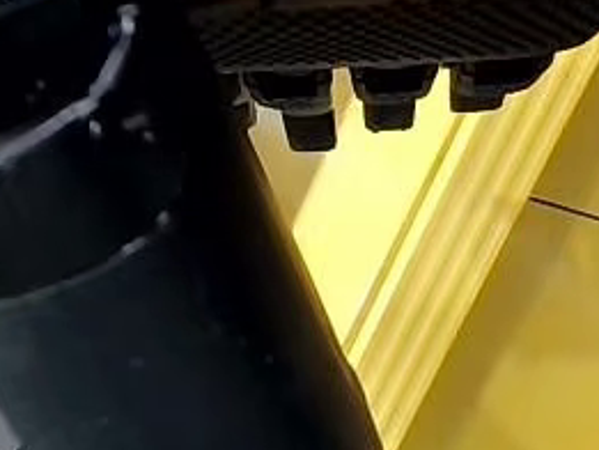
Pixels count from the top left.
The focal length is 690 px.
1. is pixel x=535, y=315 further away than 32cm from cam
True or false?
true
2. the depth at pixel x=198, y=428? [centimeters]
7.2cm
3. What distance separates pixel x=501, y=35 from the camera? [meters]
0.082m
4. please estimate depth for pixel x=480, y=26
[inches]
3.1in
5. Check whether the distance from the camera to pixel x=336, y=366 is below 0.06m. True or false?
false
